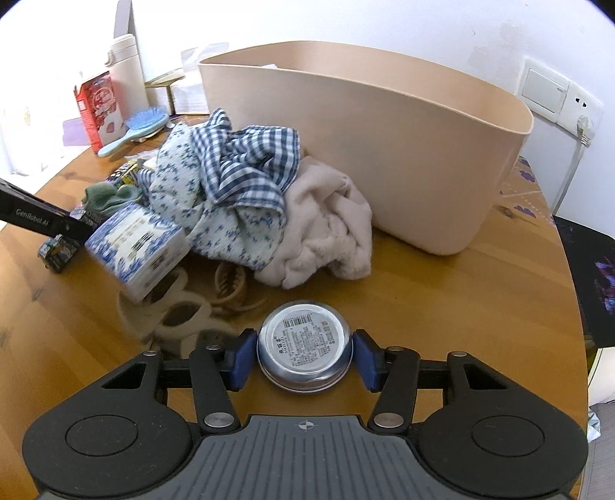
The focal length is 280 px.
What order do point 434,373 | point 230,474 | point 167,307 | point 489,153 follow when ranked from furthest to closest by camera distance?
point 167,307 > point 489,153 > point 434,373 > point 230,474

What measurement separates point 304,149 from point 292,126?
0.63 inches

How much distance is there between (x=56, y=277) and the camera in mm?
180

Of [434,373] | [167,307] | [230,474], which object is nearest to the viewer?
[230,474]

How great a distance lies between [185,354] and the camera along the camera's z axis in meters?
0.125

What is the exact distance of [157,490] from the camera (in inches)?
1.35

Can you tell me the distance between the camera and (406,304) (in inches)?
6.40

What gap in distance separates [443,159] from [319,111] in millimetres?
68

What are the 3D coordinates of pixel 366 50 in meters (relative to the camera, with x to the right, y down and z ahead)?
(0.068, -0.242, 0.242)

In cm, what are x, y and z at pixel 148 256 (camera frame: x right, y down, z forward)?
(-7.8, -0.8, 13.1)

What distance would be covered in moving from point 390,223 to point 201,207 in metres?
0.115

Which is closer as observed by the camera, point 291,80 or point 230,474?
point 230,474

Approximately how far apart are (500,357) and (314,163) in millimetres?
160

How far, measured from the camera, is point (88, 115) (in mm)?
277

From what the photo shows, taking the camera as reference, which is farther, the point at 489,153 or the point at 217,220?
the point at 217,220

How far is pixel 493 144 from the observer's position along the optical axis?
105 millimetres

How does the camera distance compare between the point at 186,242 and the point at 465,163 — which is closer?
the point at 465,163

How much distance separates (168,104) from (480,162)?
450 millimetres

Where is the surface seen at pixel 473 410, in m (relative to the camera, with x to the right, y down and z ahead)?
(0.040, 0.033, 0.055)

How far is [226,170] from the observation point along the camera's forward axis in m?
0.137

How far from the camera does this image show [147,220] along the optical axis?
145 millimetres

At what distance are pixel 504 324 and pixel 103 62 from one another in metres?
0.560

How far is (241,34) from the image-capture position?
0.358 m
